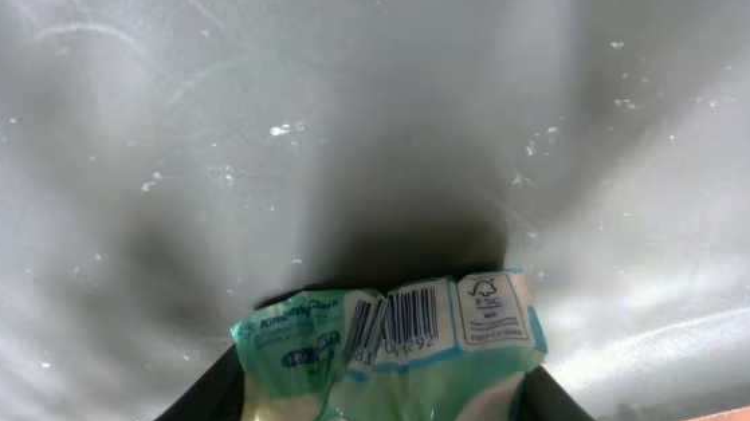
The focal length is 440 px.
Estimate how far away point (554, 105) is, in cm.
7.1
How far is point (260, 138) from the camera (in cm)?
6.9
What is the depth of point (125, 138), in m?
0.067
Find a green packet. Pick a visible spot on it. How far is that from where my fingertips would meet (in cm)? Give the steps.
Where the fingertips would meet: at (373, 350), depth ~ 9.5 cm
Green packet: at (369, 362), depth ~ 7.1 cm
Ahead = object depth - fingertip depth = 7.1 - 9.5 = -2.4 cm
Right of the fingertips ~ 0.0 cm
Down from the fingertips ~ -0.6 cm
Distance = sqrt(ahead**2 + right**2 + down**2) = sqrt((-2.4)**2 + 0.0**2 + (-0.6)**2) = 2.5 cm
